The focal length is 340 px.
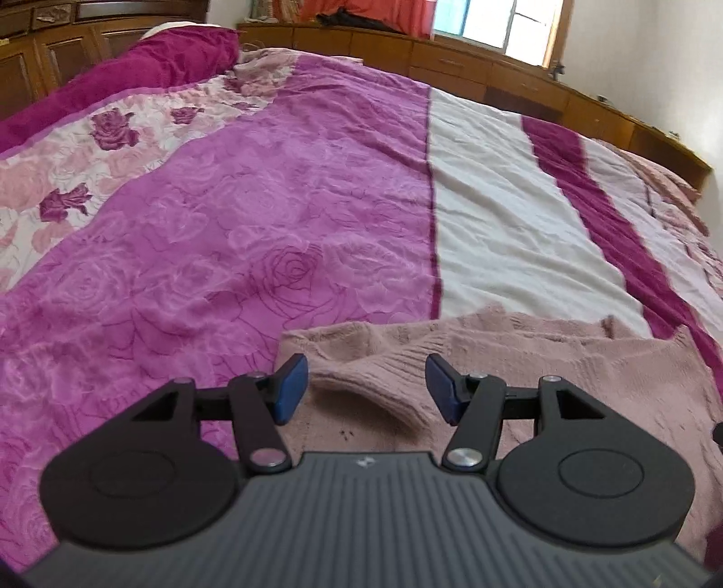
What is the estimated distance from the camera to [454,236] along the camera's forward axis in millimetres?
384

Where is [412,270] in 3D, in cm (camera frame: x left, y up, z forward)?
(-4.3, 0.7, 31.4)

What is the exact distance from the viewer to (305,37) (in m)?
1.725

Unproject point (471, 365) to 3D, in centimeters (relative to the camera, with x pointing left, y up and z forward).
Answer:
(-7.7, -6.4, 23.2)

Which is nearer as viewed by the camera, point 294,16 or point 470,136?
point 470,136

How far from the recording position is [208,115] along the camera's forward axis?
24.60 inches

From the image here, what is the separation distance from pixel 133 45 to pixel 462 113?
968mm

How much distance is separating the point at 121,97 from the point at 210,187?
41.9 centimetres

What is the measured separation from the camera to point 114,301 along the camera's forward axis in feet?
0.721

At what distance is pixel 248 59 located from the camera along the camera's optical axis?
0.960 metres

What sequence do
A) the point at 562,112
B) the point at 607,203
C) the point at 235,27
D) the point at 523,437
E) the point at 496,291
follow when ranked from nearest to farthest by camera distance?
the point at 523,437
the point at 496,291
the point at 607,203
the point at 235,27
the point at 562,112

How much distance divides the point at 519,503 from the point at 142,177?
0.513m

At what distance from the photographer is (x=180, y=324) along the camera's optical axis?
21.3 cm

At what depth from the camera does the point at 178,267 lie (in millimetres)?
263

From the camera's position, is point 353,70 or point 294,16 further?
point 294,16

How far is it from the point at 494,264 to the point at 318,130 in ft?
1.467

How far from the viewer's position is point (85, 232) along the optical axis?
0.279m

